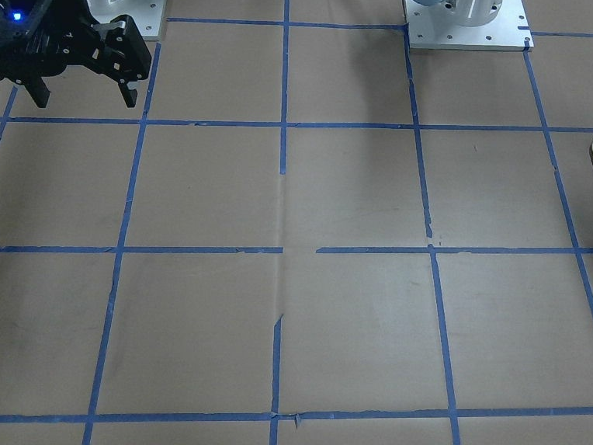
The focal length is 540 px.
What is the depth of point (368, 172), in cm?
93.6
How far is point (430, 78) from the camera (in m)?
1.039
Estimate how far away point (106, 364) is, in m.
0.756
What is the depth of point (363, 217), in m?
0.890
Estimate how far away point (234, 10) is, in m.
1.100
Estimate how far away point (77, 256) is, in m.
0.832
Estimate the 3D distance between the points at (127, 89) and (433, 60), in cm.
67.3
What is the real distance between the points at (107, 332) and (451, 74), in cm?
74.5
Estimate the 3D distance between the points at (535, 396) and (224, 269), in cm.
48.6
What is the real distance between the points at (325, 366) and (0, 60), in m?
0.570
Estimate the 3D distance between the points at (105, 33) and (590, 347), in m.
0.770
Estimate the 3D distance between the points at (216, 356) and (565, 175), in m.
0.651
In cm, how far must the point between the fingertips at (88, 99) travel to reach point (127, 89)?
5.4
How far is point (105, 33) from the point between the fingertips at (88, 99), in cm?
10.6
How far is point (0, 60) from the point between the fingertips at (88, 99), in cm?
17.2
